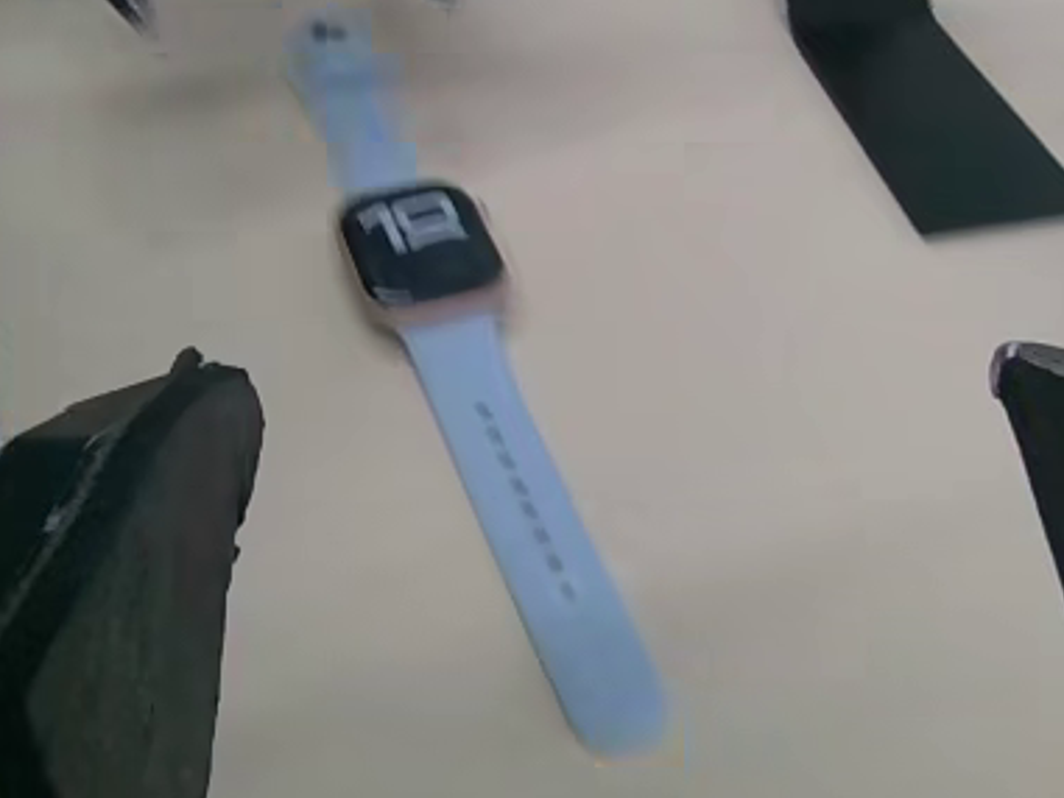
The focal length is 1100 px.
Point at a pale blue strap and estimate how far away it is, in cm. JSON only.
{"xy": [576, 618], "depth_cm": 20.7}
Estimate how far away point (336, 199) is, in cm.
27.9
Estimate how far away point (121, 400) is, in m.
0.085
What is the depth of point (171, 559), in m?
0.077
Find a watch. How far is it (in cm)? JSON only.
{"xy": [428, 263], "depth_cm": 25.5}
